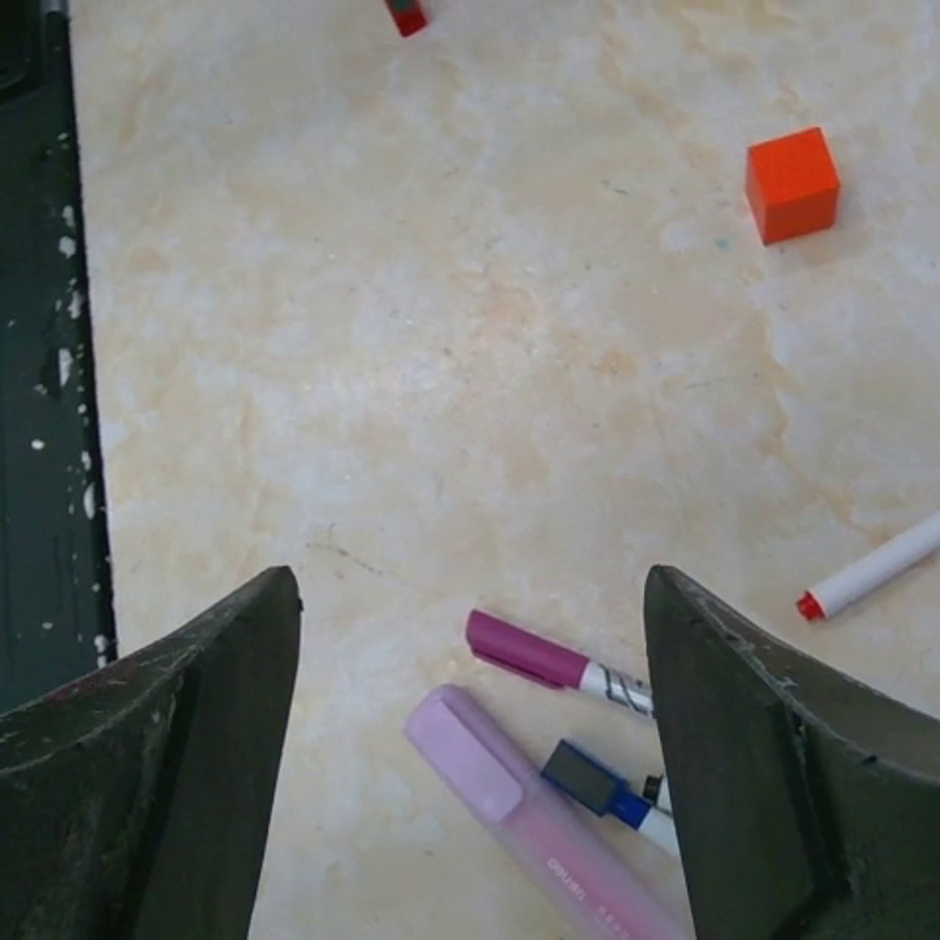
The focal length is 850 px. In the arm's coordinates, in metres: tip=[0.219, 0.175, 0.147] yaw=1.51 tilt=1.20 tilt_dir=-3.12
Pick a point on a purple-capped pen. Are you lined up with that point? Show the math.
Purple-capped pen: at (555, 662)
Going straight down, the gripper lands at: (565, 665)
Gap right in the image ≈ -0.003 m
Gap up in the image ≈ 0.001 m
Image right, in the arm's axes = (cos(yaw), sin(yaw)) = (cos(1.51), sin(1.51)) = (0.061, 0.998)
Image up, in the arm's axes = (-sin(yaw), cos(yaw)) = (-0.998, 0.061)
Move = gap right × image right + gap up × image up = -0.003 × (0.061, 0.998) + 0.001 × (-0.998, 0.061) = (-0.001, -0.003) m
New position = tip + move = (0.219, 0.175) + (-0.001, -0.003) = (0.218, 0.172) m
Distance to move = √((-0.001)² + (-0.003)²) = 0.003 m
Lined up (within 0.02 m)? 0.003 < 0.02, so yes
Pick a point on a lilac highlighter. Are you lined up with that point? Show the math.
Lilac highlighter: at (525, 803)
Going straight down, the gripper lands at: (565, 665)
Gap right in the image ≈ -0.013 m
Gap up in the image ≈ -0.041 m
Image right, in the arm's axes = (cos(yaw), sin(yaw)) = (cos(1.51), sin(1.51)) = (0.061, 0.998)
Image up, in the arm's axes = (-sin(yaw), cos(yaw)) = (-0.998, 0.061)
Move = gap right × image right + gap up × image up = -0.013 × (0.061, 0.998) + (-0.041) × (-0.998, 0.061) = (0.040, -0.015) m
New position = tip + move = (0.219, 0.175) + (0.040, -0.015) = (0.259, 0.160) m
Distance to move = √(0.040² + (-0.015)²) = 0.043 m
Lined up (within 0.02 m)? 0.043 ≥ 0.02, so no
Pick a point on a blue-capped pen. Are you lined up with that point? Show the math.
Blue-capped pen: at (600, 784)
Going straight down, the gripper lands at: (565, 665)
Gap right in the image ≈ 0.010 m
Gap up in the image ≈ -0.035 m
Image right, in the arm's axes = (cos(yaw), sin(yaw)) = (cos(1.51), sin(1.51)) = (0.061, 0.998)
Image up, in the arm's axes = (-sin(yaw), cos(yaw)) = (-0.998, 0.061)
Move = gap right × image right + gap up × image up = 0.010 × (0.061, 0.998) + (-0.035) × (-0.998, 0.061) = (0.036, 0.008) m
New position = tip + move = (0.219, 0.175) + (0.036, 0.008) = (0.255, 0.183) m
Distance to move = √(0.036² + 0.008²) = 0.037 m
Lined up (within 0.02 m)? 0.037 ≥ 0.02, so no
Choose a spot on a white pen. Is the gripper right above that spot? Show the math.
White pen: at (917, 543)
Going straight down, the gripper lands at: (565, 665)
Gap right in the image ≈ 0.108 m
Gap up in the image ≈ 0.033 m
Image right, in the arm's axes = (cos(yaw), sin(yaw)) = (cos(1.51), sin(1.51)) = (0.061, 0.998)
Image up, in the arm's axes = (-sin(yaw), cos(yaw)) = (-0.998, 0.061)
Move = gap right × image right + gap up × image up = 0.108 × (0.061, 0.998) + 0.033 × (-0.998, 0.061) = (-0.026, 0.110) m
New position = tip + move = (0.219, 0.175) + (-0.026, 0.110) = (0.193, 0.285) m
Distance to move = √((-0.026)² + 0.110²) = 0.113 m
Lined up (within 0.02 m)? 0.113 ≥ 0.02, so no
